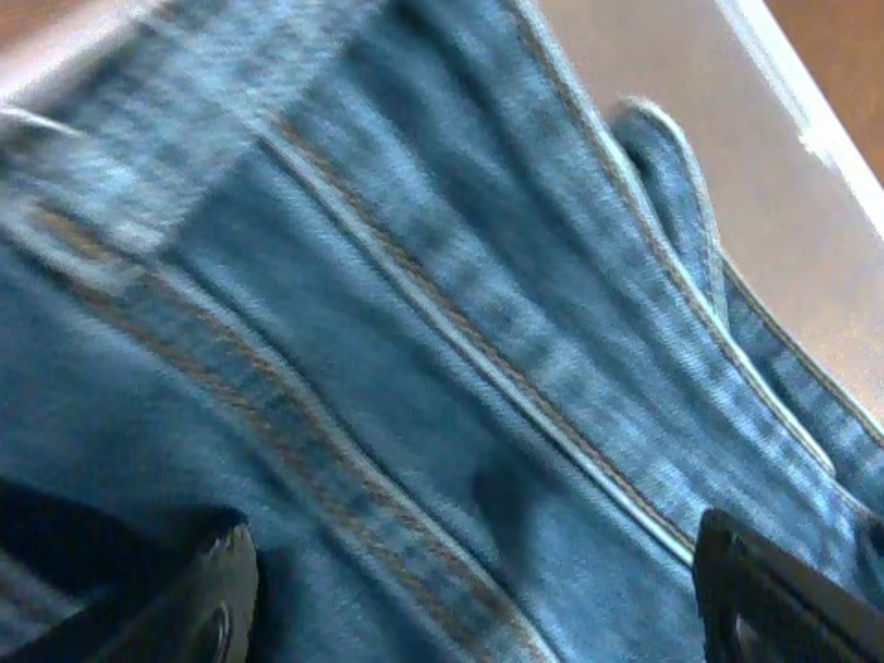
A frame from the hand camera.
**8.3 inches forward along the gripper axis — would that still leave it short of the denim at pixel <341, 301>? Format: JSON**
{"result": false}

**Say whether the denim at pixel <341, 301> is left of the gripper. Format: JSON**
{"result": true}

